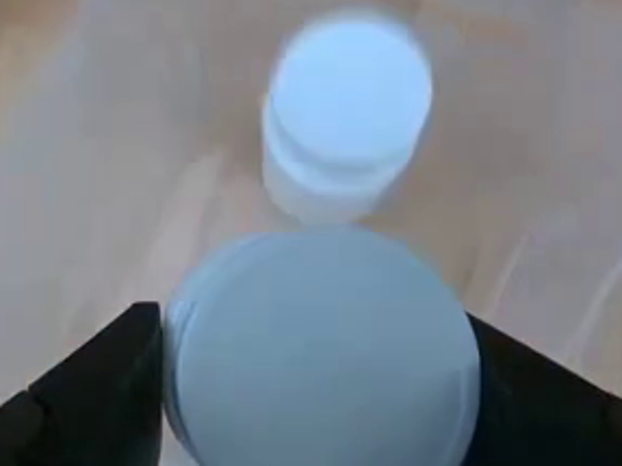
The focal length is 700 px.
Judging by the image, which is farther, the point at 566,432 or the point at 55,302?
the point at 55,302

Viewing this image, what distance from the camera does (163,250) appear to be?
22.9cm

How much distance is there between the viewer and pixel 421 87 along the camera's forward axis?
167 millimetres

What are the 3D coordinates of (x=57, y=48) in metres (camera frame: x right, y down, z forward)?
(-0.090, -0.066, 0.237)

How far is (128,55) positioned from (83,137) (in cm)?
3.3

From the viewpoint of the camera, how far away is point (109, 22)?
0.240 m

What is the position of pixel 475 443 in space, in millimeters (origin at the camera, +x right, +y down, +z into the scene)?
(18, 24, 85)

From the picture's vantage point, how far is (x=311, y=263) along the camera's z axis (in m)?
0.087

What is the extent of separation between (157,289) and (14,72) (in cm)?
9.4

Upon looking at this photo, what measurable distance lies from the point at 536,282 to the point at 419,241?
0.038 meters

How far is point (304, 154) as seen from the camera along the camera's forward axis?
0.553 ft

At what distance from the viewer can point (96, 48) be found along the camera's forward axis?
0.238 metres

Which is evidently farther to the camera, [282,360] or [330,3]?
[330,3]

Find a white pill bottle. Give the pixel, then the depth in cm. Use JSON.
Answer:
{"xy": [319, 384], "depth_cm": 8.4}

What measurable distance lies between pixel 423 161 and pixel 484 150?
0.065ft

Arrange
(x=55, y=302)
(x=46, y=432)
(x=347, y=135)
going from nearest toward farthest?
(x=46, y=432) < (x=347, y=135) < (x=55, y=302)

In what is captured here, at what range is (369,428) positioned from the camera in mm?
84

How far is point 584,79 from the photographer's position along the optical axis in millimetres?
244
